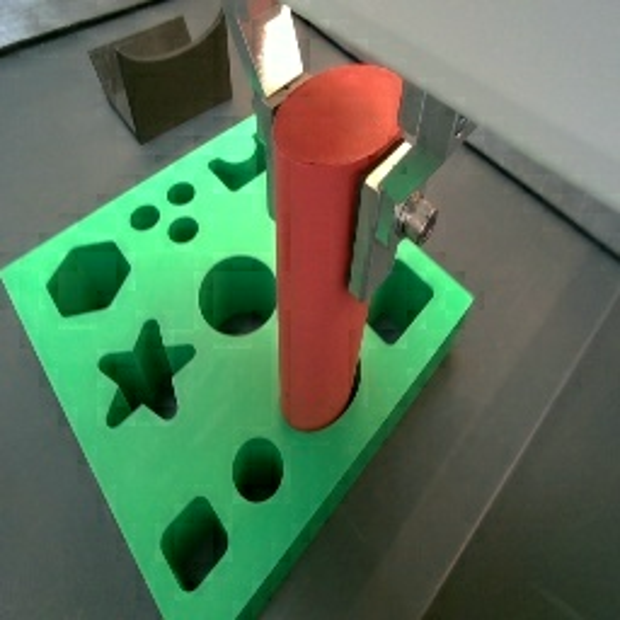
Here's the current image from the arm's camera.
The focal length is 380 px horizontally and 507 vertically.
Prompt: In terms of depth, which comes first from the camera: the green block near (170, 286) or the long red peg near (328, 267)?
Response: The long red peg, by the look of it.

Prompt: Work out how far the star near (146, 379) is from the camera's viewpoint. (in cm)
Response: Approximately 24.6 cm.

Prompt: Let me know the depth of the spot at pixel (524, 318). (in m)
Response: Roughly 0.313 m.

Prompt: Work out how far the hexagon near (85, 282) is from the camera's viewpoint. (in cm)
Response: It's roughly 27.7 cm from the lens.

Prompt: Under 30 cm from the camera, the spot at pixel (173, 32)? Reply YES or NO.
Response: NO

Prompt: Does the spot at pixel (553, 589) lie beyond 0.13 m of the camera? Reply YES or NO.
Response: YES

